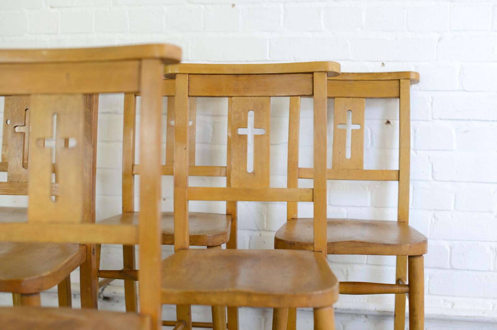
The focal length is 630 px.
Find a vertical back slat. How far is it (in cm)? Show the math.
Position in the image: (319, 162)
Edge pixels: (319, 72), (319, 251)
Span in pixels = 251 − 72 = 179 px
Physical span ≈ 35.7 cm
Depth = focal length × physical span / span in pixels = 630 × 35.7 / 179 = 125.6 cm
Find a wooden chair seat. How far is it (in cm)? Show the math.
Position in the image: (248, 279)
Edge pixels: (163, 276), (336, 280)
Span in pixels = √((336 − 163)² + (280 − 276)²) = 173 px
Physical span ≈ 31.5 cm
Depth = focal length × physical span / span in pixels = 630 × 31.5 / 173 = 114.7 cm
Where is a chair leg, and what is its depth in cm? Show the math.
Position in the image: (129, 284)
Edge pixels: (128, 245), (131, 311)
Span in pixels = √((131 − 128)² + (311 − 245)²) = 66 px
Physical span ≈ 17.1 cm
Depth = focal length × physical span / span in pixels = 630 × 17.1 / 66 = 163.2 cm
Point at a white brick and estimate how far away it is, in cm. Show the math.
Position in the image: (393, 49)
Edge pixels: (350, 48), (434, 49)
Span in pixels = √((434 − 350)² + (49 − 48)²) = 84 px
Physical span ≈ 21.8 cm
Depth = focal length × physical span / span in pixels = 630 × 21.8 / 84 = 163.5 cm
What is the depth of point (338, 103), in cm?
158.7
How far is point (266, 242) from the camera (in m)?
1.707
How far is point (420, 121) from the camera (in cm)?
164.0
